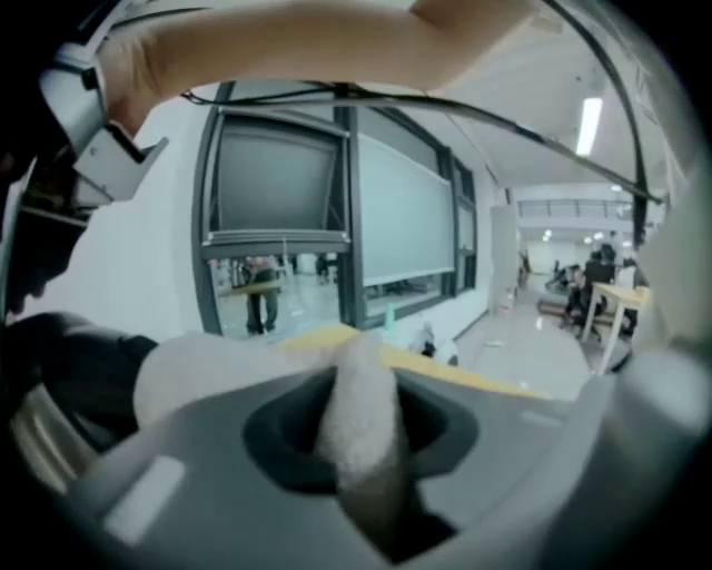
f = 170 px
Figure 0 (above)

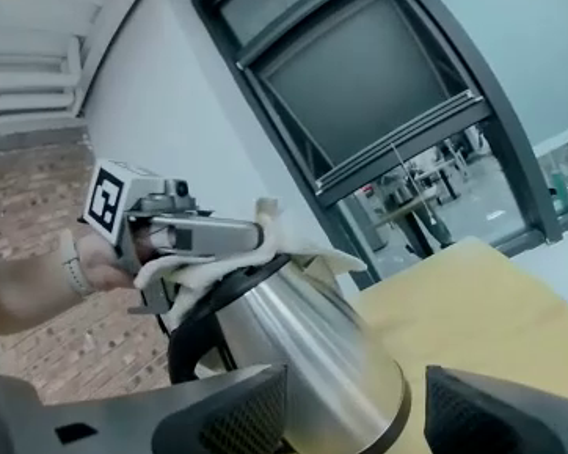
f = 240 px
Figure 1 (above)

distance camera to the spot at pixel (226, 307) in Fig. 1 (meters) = 0.18
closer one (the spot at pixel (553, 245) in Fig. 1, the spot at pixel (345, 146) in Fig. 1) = spot at pixel (553, 245) in Fig. 1
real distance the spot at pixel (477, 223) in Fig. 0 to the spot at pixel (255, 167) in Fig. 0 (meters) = 3.02
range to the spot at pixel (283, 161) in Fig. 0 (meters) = 0.95
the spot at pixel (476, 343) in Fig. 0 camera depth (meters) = 1.49
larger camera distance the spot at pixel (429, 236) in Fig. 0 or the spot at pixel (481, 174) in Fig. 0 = spot at pixel (481, 174) in Fig. 0
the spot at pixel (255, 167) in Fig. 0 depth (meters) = 0.86
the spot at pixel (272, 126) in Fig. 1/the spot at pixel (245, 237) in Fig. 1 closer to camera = spot at pixel (245, 237) in Fig. 1
